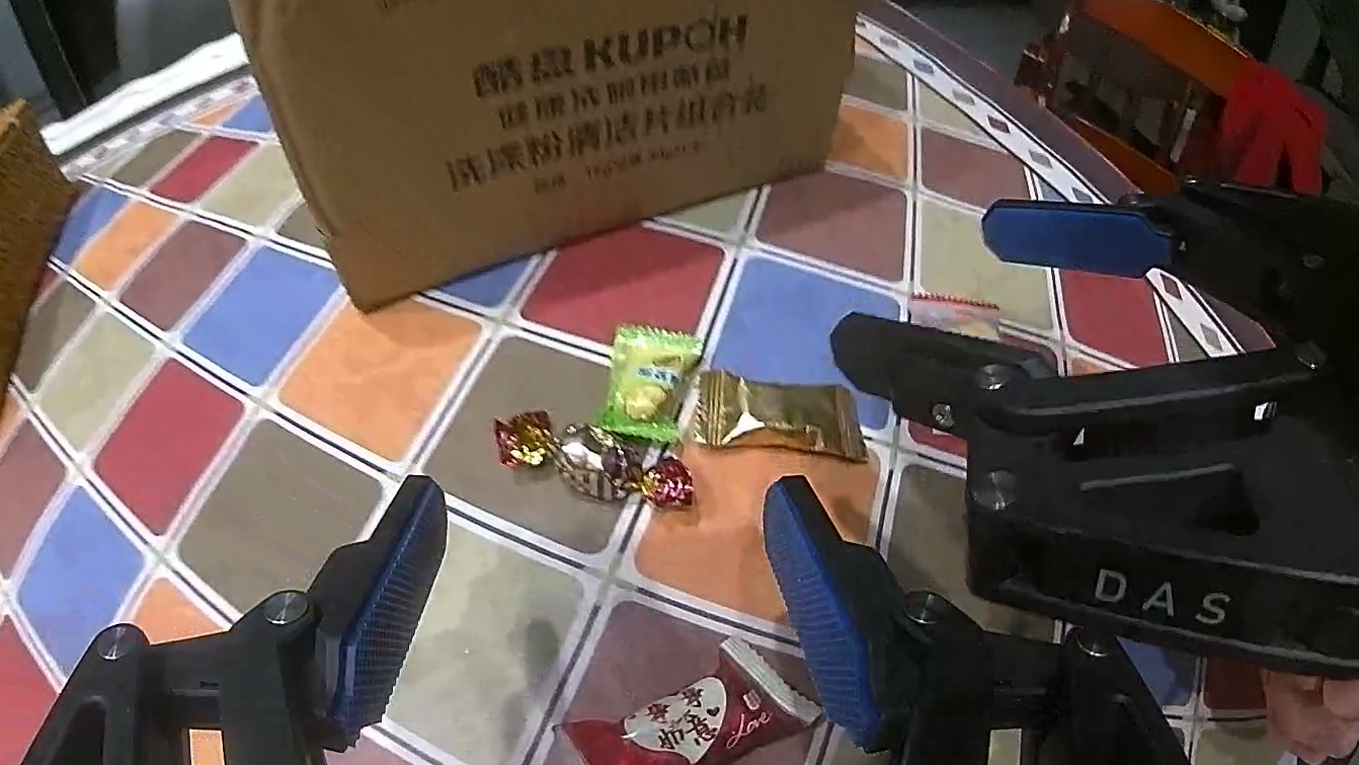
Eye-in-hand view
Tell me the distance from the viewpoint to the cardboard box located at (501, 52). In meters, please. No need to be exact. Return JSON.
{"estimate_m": 0.18}
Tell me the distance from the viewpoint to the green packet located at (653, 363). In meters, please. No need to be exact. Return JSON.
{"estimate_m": 0.21}
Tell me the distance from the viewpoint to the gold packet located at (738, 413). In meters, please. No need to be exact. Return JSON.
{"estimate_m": 0.20}
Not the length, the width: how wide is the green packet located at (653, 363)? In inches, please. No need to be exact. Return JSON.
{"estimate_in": 1}
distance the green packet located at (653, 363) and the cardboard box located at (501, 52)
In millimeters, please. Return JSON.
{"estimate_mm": 113}
